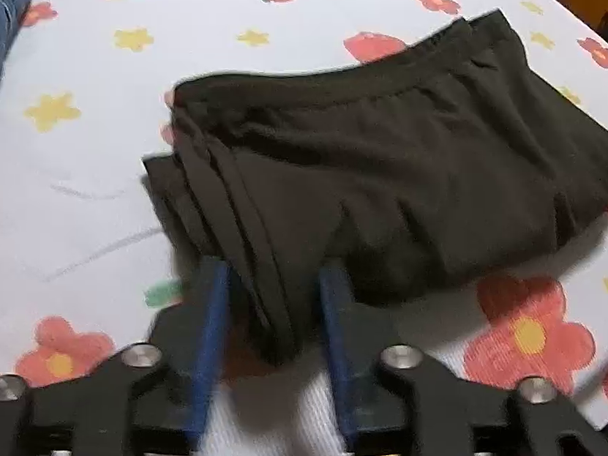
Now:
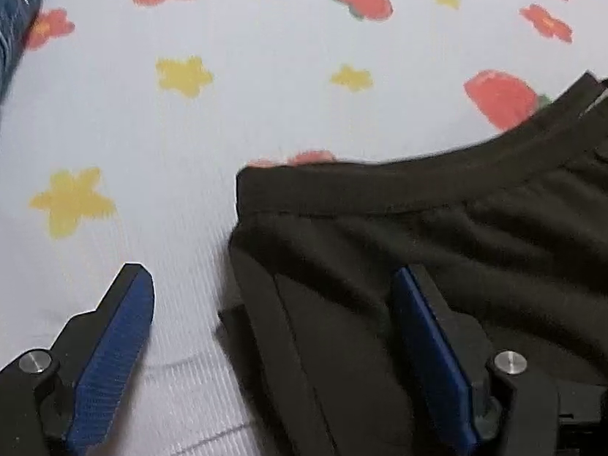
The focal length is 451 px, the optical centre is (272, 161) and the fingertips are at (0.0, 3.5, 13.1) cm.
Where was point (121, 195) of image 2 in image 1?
[85, 106]
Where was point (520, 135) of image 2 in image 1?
[387, 63]
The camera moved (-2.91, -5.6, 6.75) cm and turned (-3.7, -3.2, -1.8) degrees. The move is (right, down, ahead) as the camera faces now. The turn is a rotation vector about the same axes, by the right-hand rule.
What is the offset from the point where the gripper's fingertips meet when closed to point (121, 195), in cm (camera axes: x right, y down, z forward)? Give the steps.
Same point in image 1: (85, 106)
Lens distortion: large, but it mostly cancels out here
Without the rotation = (85, 106) rotated by (3.7, 3.2, 1.8) degrees = (114, 72)
Disparity in y = 72 - 195 = -123 px
Pixels from centre = 72 - 161 = -89 px
Depth = (focal length × move down - pixels from centre × move ahead) / disparity = (451 × (-5.6) - (-89) × 6.75) / (-123) = (-2525.6 - (-600.75)) / (-123) = -1924.85 / (-123) = 15.6 cm
Right of the camera ≈ -5.5 cm
Down from the camera ≈ 1.2 cm
Offset = (right, down, depth) - fingertips = (-5.5, 1.2, 15.6) - (0.0, 3.5, 13.1) = (-5.5, -2.3, 2.5) cm
Would the fingertips close on that exact spot? no
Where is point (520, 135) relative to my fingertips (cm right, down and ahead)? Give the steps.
Same point in image 1: (387, 63)
Lens distortion: too large to triangulate
Estimated depth ≈ 17.4 cm
Right of the camera ≈ 10.7 cm
Down from the camera ≈ -1.1 cm
Offset = (right, down, depth) - fingertips = (10.7, -1.1, 17.4) - (0.0, 3.5, 13.1) = (10.7, -4.6, 4.3) cm
Would the fingertips close on that exact spot? no
